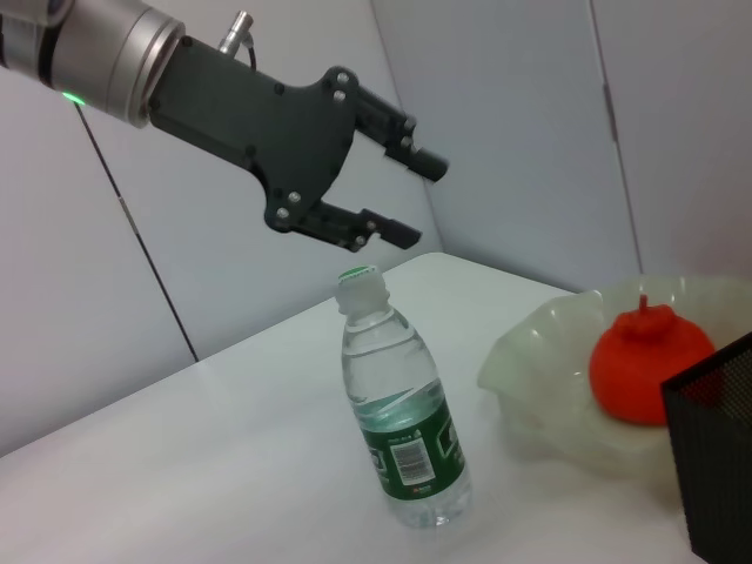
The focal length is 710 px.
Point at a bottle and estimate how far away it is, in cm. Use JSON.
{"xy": [403, 424], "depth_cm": 43.8}
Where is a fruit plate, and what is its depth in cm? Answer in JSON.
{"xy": [543, 374], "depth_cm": 55.6}
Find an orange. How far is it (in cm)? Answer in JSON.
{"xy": [649, 364], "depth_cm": 48.3}
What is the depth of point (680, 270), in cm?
57.6
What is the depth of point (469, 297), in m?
0.79
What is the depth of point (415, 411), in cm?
43.8
